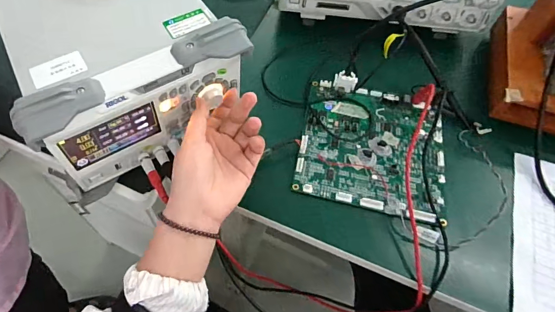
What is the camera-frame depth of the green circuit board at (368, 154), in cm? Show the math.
Edge pixels: (296, 154), (444, 154)
True span parallel to the image plane ≈ 19.2 cm
Apparent span = 444 − 296 = 148 px
Focal length ≈ 370 px
Distance from the camera = focal length × true span ÷ apparent span = 370 × 19.2 ÷ 148 = 48.0 cm
